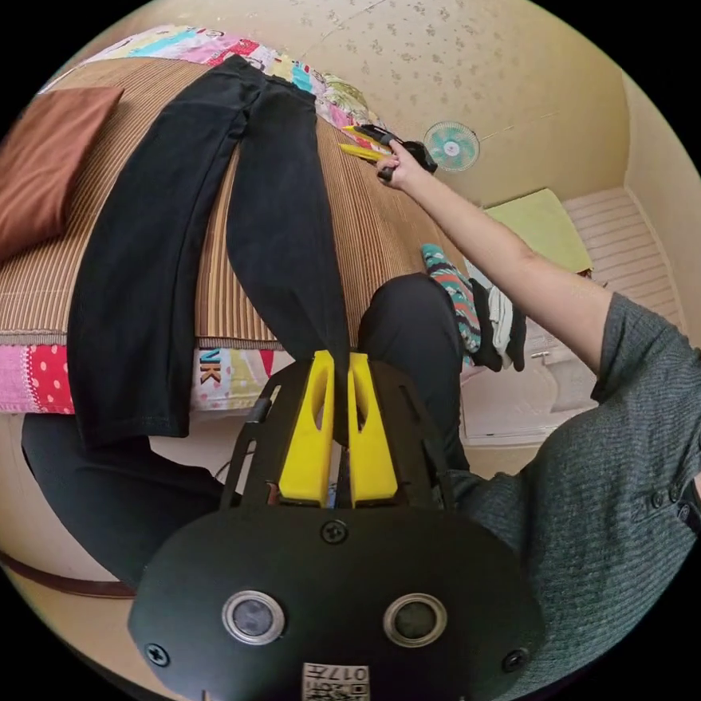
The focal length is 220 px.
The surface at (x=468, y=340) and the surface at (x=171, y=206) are 84.8 centimetres apart.
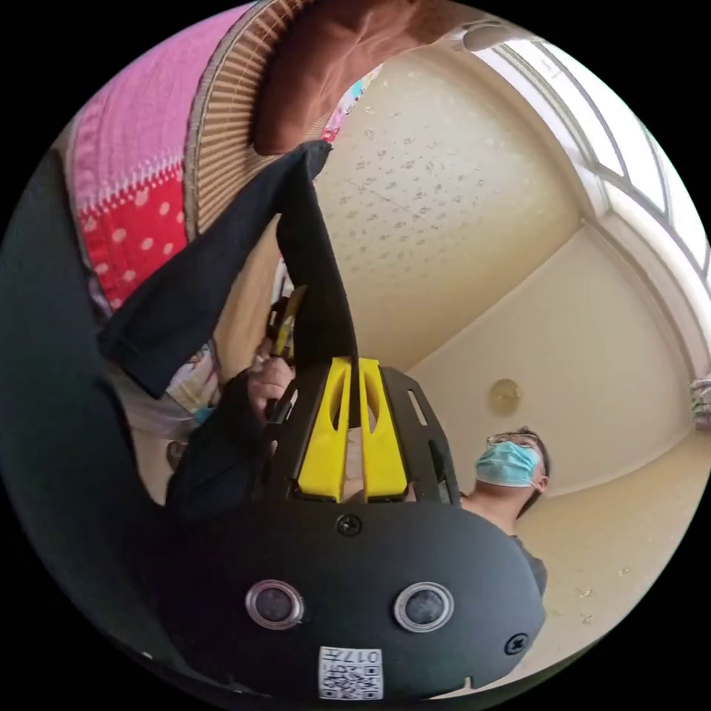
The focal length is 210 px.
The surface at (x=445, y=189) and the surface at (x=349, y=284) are 126.6 centimetres apart.
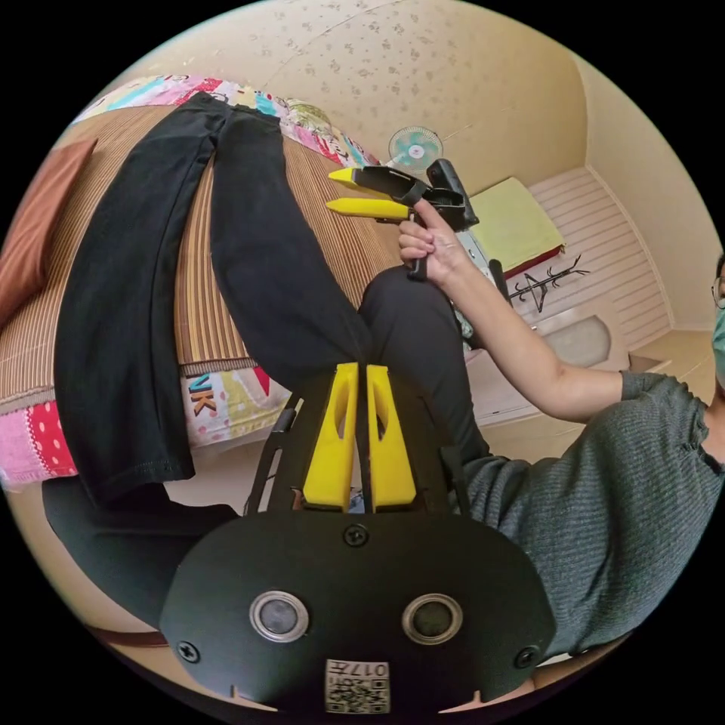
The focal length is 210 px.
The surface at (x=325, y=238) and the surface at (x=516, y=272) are 218.7 centimetres apart.
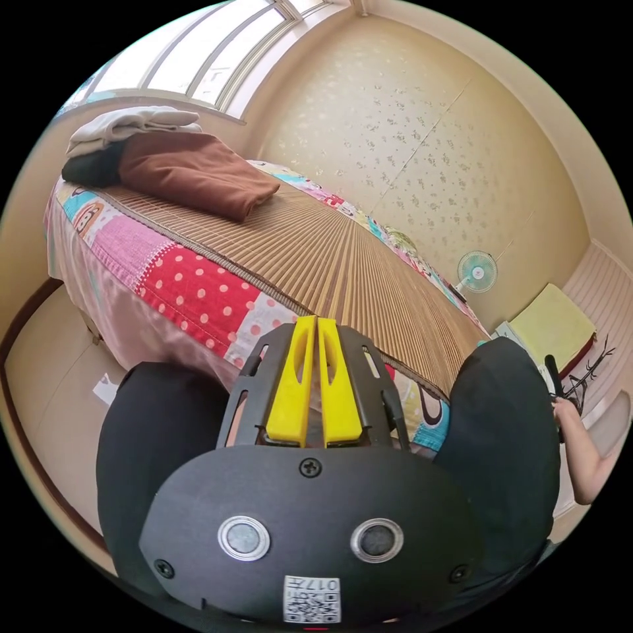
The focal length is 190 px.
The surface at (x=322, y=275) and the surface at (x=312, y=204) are 56.4 centimetres apart.
